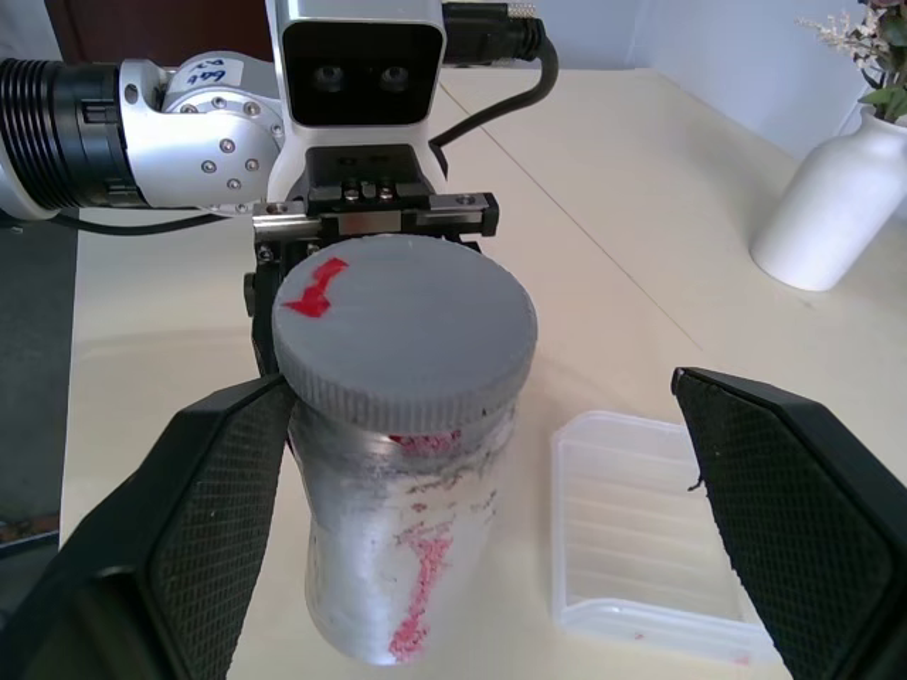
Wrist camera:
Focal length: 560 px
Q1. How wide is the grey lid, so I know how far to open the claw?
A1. 4.6 cm

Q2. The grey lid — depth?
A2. 9.5 cm

